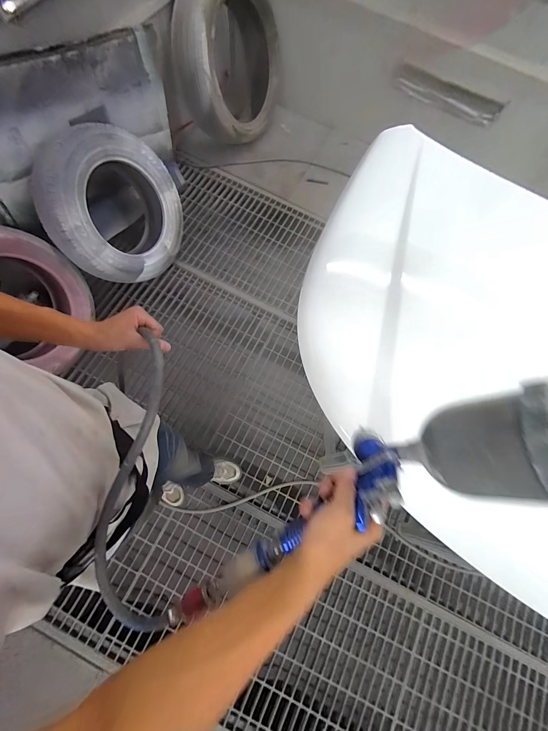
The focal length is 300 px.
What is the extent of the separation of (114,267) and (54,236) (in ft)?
0.731

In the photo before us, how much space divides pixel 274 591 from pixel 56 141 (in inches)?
59.93

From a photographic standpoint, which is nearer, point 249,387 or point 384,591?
point 384,591

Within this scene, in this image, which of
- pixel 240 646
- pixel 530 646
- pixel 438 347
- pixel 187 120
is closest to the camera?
pixel 240 646

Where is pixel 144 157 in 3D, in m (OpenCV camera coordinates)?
(-0.547, -0.879, 1.257)

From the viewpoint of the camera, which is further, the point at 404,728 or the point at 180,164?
the point at 180,164

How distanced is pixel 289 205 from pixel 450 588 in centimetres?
210.6

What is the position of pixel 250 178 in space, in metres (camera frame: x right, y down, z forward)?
(-0.159, -1.248, 1.993)

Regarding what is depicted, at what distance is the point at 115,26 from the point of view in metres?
1.084

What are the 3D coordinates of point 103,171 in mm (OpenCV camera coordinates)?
(-752, -853, 1312)

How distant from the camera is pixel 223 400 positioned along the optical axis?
158.0cm

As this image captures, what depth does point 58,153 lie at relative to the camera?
3.560 ft

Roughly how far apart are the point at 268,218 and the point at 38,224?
1153mm

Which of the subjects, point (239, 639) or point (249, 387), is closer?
point (239, 639)

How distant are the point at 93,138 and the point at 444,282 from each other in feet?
4.516

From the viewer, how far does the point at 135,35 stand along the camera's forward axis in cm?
113.6

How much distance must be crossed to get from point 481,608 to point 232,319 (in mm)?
1715

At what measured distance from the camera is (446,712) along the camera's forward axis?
1110 millimetres

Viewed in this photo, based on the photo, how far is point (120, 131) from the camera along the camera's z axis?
1.158 metres

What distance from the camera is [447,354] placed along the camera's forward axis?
1.045 meters

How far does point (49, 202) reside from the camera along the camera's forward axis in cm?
108.2

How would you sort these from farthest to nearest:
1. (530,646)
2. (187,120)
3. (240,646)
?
(187,120) > (530,646) > (240,646)

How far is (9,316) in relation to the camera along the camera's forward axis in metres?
0.387
